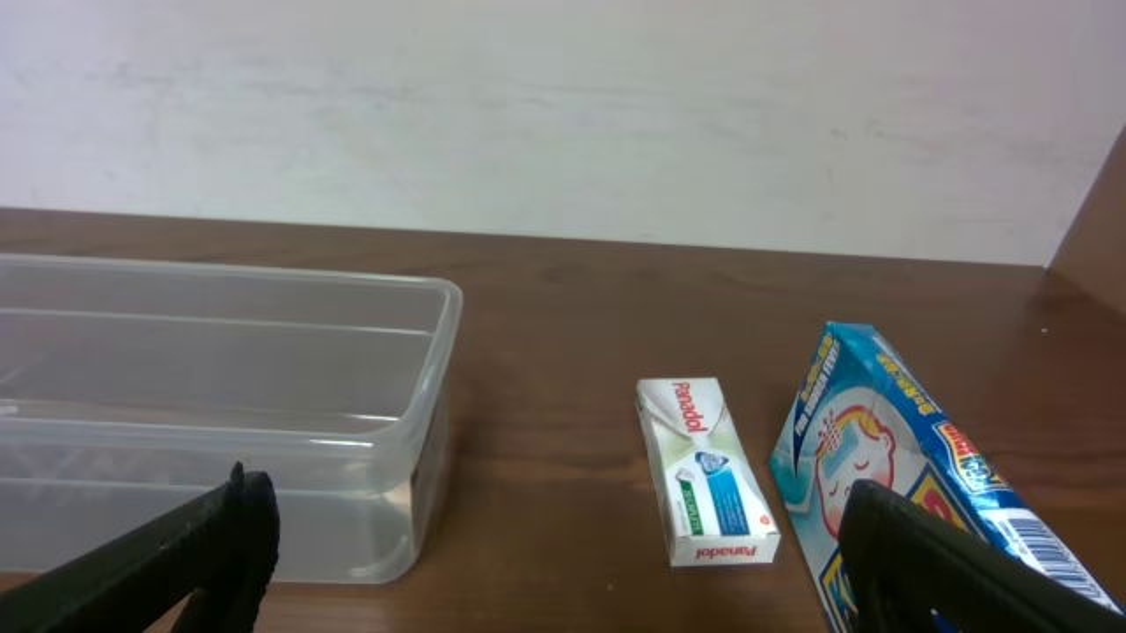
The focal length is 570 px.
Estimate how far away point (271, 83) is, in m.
0.540
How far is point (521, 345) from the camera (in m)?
0.438
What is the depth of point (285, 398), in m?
0.349
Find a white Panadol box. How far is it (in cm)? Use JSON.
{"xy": [722, 528], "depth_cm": 27.1}
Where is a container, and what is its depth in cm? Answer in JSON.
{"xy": [185, 368], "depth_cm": 33.9}
